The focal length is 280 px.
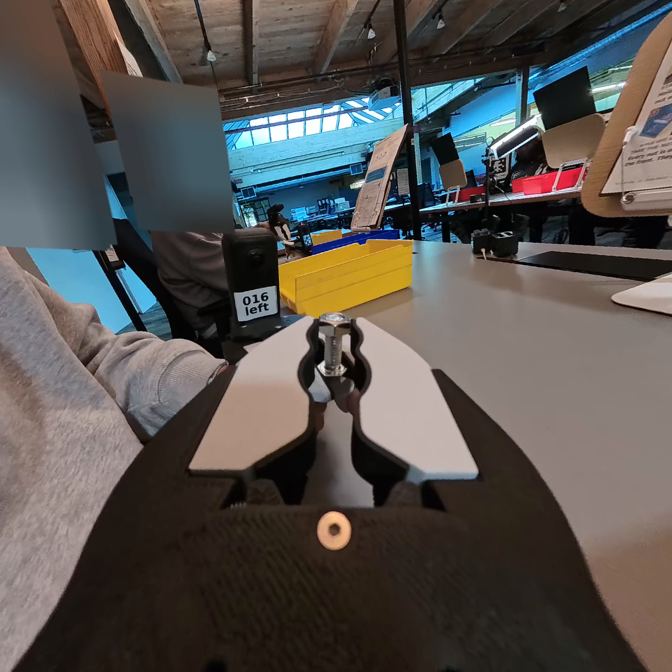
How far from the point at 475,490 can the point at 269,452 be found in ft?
0.155

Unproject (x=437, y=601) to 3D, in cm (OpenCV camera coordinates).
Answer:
(1.5, 4.0, 4.3)

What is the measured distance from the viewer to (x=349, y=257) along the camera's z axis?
2.586ft

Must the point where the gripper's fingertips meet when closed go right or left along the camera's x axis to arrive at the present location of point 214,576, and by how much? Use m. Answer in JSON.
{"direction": "left", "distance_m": 0.019}

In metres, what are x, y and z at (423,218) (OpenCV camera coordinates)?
(1.006, -1.351, 3.235)

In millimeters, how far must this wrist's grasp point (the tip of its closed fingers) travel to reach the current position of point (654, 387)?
312

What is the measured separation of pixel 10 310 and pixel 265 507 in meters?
0.331

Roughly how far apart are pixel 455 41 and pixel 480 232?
21.183 feet

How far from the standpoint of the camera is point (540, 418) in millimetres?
251

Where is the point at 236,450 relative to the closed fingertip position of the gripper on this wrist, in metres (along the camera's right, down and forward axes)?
(-0.024, 0.035, -0.077)

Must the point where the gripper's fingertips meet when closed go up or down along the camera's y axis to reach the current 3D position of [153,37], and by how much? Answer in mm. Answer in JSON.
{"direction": "up", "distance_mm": 3383}

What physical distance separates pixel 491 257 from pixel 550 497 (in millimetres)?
815

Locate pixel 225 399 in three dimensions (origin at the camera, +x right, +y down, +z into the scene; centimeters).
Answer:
(-3.2, 1.9, 8.3)

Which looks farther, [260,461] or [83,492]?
[83,492]

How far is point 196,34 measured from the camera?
12.119 feet

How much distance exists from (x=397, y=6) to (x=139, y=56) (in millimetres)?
3898

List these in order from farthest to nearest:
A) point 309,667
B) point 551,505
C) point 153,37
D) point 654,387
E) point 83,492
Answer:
point 153,37
point 654,387
point 83,492
point 551,505
point 309,667

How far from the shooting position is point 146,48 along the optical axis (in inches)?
135.38

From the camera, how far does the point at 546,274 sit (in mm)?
557

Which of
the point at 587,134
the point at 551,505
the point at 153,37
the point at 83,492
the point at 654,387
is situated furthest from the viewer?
the point at 153,37

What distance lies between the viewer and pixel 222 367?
1.003 feet

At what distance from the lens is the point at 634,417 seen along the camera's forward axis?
9.11 inches

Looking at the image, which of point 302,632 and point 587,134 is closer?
point 302,632

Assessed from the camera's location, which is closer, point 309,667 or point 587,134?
point 309,667

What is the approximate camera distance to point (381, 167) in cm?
133.1

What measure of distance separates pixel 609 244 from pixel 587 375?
2580 millimetres

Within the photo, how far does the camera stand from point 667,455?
0.198 metres
